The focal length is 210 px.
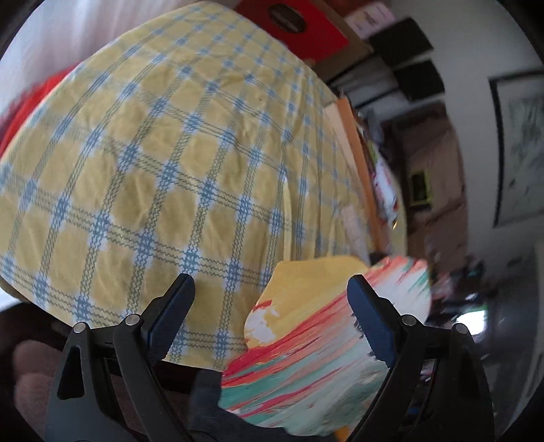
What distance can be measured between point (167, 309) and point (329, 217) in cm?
18.0

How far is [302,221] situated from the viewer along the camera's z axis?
0.598ft

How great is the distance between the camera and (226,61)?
16.6cm

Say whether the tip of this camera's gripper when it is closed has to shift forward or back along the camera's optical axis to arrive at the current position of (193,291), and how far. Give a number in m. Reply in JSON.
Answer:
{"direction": "back", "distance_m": 0.022}

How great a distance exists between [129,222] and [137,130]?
60 mm

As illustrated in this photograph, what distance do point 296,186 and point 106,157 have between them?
155 millimetres

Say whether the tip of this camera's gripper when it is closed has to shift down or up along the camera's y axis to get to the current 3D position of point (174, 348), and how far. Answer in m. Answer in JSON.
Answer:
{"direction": "down", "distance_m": 0.040}

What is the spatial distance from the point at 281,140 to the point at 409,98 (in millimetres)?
965

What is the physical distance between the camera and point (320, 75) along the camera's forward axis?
0.59m

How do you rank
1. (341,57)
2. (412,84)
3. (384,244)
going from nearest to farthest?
1. (384,244)
2. (341,57)
3. (412,84)

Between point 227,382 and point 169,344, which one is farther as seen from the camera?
point 227,382

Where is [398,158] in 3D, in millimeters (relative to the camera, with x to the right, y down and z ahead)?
(582, -272, 796)

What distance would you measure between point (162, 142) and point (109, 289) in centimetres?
9.4

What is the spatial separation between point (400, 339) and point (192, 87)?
0.21 meters

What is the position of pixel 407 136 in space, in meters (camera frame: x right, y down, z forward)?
(0.740, -0.445, 0.895)

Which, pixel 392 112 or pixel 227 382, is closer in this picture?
pixel 227 382

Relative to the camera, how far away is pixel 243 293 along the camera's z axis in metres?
0.13

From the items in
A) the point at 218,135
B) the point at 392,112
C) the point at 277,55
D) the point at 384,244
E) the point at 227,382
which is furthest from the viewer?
the point at 392,112

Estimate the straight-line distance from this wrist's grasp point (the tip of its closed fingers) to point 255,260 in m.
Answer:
0.02

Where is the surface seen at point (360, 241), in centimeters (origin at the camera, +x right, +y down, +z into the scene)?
(10.6, 2.7, 23.0)

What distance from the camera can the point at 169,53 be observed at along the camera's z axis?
0.13m

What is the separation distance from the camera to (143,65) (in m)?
0.11

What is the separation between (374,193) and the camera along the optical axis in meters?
0.27

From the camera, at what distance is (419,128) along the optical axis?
2.765ft

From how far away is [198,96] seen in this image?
0.456 ft

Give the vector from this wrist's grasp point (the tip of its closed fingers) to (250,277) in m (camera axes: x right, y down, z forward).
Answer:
(-0.013, 0.005, 0.008)

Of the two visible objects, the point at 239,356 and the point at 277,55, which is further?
the point at 277,55
